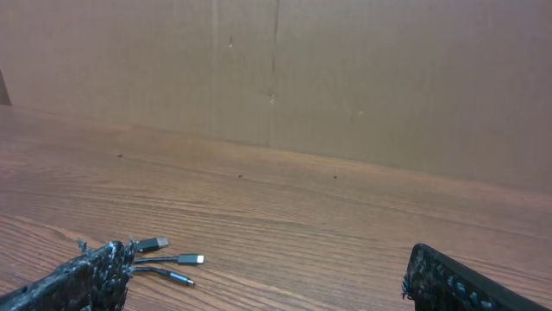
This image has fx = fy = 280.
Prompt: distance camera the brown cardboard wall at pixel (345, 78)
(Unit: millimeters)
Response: 569 millimeters.

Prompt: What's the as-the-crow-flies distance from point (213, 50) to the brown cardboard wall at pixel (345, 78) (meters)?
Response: 0.295 meters.

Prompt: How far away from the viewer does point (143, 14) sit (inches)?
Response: 25.0 inches.

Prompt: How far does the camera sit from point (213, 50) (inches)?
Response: 24.5 inches.

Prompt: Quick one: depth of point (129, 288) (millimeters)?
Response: 298 millimeters.

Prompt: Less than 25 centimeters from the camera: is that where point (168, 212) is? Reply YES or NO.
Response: NO.

